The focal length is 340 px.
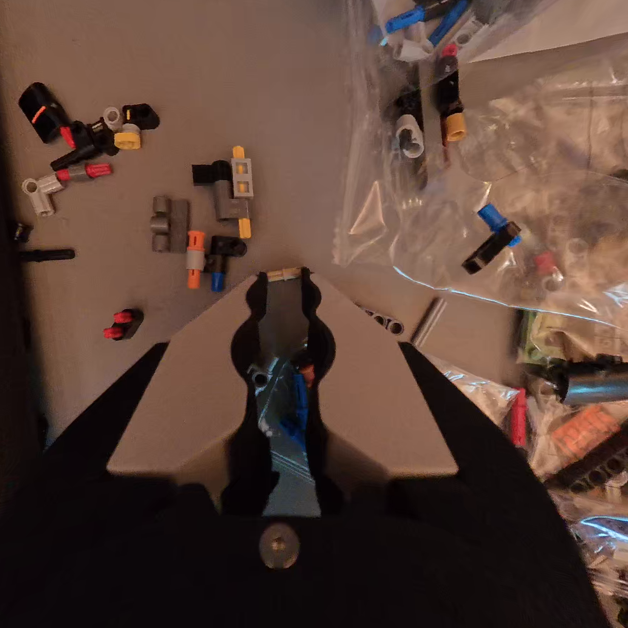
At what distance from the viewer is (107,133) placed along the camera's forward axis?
14.6 cm

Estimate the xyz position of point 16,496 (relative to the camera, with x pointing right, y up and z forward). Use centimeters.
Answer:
(-5.2, -3.2, 5.5)

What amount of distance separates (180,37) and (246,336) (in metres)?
0.152

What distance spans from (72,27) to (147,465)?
204mm

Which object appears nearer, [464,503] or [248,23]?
[464,503]

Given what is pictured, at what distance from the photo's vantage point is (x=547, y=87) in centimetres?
14.3

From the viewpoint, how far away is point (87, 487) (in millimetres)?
57

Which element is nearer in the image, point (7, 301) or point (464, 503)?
point (464, 503)

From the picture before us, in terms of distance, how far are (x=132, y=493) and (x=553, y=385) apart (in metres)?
0.154

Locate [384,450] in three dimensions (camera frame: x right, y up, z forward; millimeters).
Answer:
(13, -27, 69)

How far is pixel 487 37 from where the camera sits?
5.84 inches

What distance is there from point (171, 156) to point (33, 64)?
0.268 feet

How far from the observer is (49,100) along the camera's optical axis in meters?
0.144

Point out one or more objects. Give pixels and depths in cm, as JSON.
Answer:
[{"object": "desk", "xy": [184, 11], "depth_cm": 15.2}]

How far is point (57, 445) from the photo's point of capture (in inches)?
2.46

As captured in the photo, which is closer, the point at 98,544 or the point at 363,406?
the point at 98,544

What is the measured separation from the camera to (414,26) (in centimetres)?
15.0

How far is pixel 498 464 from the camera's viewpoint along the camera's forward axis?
6.8 centimetres
